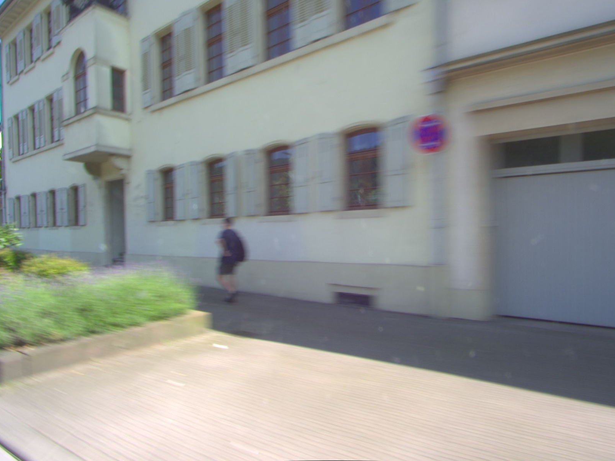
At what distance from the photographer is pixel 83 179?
1469 cm

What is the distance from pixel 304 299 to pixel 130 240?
24.4 feet

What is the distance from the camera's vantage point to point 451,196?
19.2ft

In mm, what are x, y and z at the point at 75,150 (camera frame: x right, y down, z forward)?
(-7402, -2462, 12636)

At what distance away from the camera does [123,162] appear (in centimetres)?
1228

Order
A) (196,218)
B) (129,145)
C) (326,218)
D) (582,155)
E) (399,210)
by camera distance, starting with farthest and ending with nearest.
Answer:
(129,145) → (196,218) → (326,218) → (399,210) → (582,155)

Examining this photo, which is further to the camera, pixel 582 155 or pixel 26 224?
pixel 26 224

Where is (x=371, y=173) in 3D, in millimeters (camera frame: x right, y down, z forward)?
(1416, -1196, 8234)

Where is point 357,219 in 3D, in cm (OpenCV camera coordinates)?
(93, -19, 694)

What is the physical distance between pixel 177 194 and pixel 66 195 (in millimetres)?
7730

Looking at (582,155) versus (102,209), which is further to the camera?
(102,209)

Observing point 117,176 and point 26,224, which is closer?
point 117,176

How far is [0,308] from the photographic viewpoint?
4303 millimetres

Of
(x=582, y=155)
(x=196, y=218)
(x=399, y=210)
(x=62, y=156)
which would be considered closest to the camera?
(x=582, y=155)

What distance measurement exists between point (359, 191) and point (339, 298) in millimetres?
2119

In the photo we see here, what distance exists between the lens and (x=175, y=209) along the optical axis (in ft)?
36.8

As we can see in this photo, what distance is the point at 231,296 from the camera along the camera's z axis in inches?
311

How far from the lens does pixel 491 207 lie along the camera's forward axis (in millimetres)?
5765

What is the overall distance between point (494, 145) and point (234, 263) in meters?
5.18

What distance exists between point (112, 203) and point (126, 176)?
6.33ft

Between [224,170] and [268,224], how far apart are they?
2901mm

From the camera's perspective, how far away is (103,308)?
4.64 m

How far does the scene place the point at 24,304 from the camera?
14.5 feet
